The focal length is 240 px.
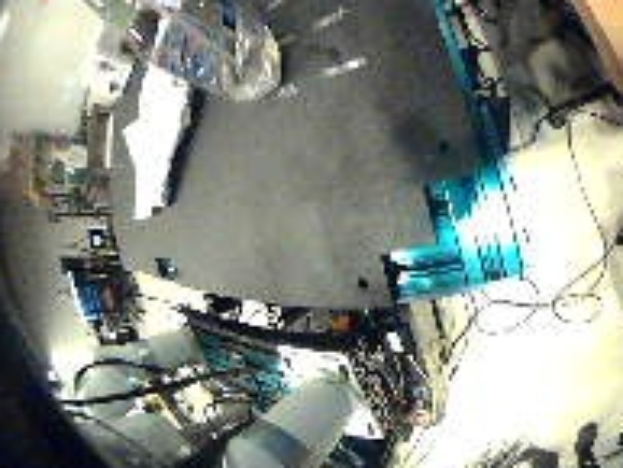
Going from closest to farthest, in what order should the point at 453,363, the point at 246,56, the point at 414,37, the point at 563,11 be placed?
the point at 414,37 < the point at 246,56 < the point at 563,11 < the point at 453,363

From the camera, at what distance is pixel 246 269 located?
12.02 inches

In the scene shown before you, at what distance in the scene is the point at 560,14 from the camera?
1.054 ft

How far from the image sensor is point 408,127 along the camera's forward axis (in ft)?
0.526

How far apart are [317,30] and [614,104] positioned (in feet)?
3.566

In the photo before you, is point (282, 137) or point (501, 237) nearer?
point (501, 237)

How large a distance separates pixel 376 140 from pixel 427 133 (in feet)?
0.142

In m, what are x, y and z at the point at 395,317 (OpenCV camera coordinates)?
(0.232, 0.267, 0.734)

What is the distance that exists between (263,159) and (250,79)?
0.084m

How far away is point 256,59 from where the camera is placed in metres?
0.193

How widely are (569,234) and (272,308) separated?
102.8cm

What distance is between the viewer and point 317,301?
247 millimetres

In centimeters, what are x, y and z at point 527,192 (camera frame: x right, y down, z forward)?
(79.9, -10.4, 66.9)

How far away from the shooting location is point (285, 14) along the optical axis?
0.726 ft

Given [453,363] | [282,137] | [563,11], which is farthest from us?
[453,363]

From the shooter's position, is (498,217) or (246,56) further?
(246,56)

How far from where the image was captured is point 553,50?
0.408 meters

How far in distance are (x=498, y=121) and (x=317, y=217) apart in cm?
81.7

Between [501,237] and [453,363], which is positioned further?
[453,363]

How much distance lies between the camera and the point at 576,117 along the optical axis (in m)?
0.392

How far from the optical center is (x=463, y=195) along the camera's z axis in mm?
153

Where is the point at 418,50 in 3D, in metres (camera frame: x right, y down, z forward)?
(0.074, -0.143, 0.141)

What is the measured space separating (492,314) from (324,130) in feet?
3.626
